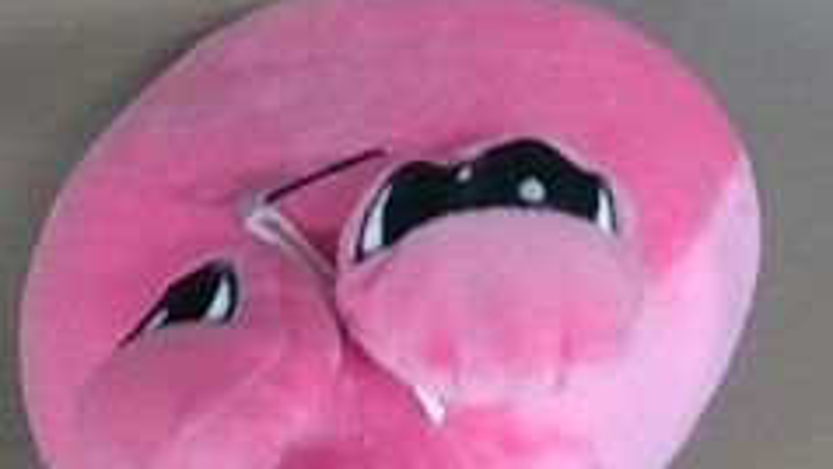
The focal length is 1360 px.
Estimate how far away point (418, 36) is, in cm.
31.0
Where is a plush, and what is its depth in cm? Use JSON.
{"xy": [386, 299], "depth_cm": 23.7}
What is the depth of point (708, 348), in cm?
30.9
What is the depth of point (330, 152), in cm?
28.4
